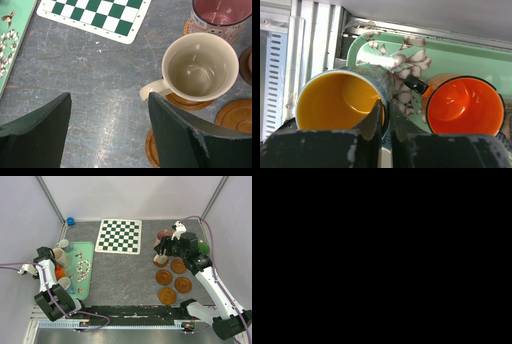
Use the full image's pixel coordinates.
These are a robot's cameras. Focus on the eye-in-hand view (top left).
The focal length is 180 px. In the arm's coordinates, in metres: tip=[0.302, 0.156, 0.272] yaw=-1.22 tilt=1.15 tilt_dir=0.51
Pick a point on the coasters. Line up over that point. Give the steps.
Coasters: at (251, 116)
Going straight down, the gripper lands at: (153, 109)
Offset right in the picture ~ 0.173 m
Offset up in the picture ~ -0.016 m
Picture right, in the arm's axes = (cos(yaw), sin(yaw)) = (cos(-1.22), sin(-1.22)) = (0.344, -0.939)
Picture up, in the arm's axes = (-sin(yaw), cos(yaw)) = (0.939, 0.344)
Move = offset right * picture right + offset up * picture up = 0.173 * (0.344, -0.939) + (-0.016) * (0.939, 0.344) = (0.044, -0.168) m
Target = tip + move = (0.302, 0.156) + (0.044, -0.168) = (0.346, -0.012) m
Distance to move = sqrt(0.044**2 + (-0.168)**2) = 0.174 m
Lined up before moving (within 0.02 m)? 0.174 >= 0.02, so no
